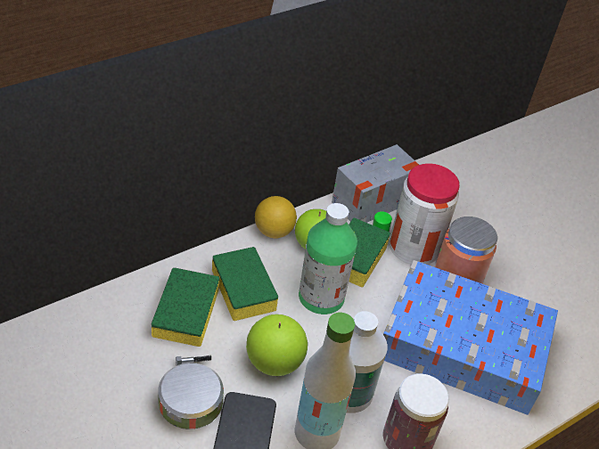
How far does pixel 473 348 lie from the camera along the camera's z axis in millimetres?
1139

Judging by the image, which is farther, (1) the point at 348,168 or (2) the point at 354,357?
(1) the point at 348,168

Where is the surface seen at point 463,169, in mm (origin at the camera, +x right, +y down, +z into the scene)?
(293, -98, 1496)

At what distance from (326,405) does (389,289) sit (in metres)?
0.325

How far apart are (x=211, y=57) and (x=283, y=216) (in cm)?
40.2

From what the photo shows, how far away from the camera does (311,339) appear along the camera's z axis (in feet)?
3.916

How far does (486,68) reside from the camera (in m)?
2.062

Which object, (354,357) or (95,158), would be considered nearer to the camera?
(354,357)

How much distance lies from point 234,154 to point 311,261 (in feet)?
2.032

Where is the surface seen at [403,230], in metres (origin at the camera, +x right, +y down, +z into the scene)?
(0.159, 0.009, 1.277)

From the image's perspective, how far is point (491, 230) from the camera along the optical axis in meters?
1.231

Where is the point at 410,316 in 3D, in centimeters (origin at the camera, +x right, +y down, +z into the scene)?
(15.5, 12.9, 116.7)

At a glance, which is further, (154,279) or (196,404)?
(154,279)

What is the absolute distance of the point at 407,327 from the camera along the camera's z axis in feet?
3.782

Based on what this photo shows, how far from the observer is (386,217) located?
132.6 cm

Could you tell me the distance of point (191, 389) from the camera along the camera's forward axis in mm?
1073

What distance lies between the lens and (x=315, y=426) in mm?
1027

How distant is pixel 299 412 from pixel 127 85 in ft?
2.294

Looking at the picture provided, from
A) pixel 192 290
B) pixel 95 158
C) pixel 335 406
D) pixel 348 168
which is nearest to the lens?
pixel 335 406

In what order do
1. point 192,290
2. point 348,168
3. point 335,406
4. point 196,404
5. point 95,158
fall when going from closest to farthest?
point 335,406
point 196,404
point 192,290
point 348,168
point 95,158

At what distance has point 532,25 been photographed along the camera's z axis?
2.056m

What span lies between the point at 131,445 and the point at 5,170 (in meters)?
0.602

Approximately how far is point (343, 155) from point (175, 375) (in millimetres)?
980
